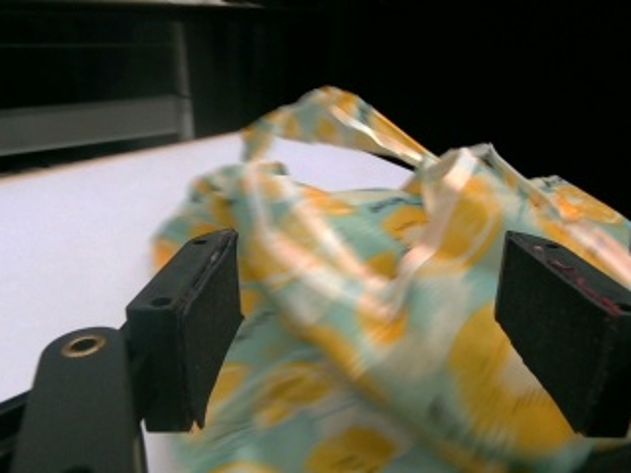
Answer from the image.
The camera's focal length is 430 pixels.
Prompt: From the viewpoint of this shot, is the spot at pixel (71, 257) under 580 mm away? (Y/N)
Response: Y.

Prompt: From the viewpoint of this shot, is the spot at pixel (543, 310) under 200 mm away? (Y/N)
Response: Y.

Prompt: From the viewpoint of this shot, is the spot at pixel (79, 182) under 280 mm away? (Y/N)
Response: N.

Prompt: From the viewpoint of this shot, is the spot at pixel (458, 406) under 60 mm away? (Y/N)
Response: N.

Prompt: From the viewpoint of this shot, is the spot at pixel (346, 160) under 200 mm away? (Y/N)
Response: N.

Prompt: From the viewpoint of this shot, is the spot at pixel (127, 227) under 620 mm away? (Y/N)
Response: Y.

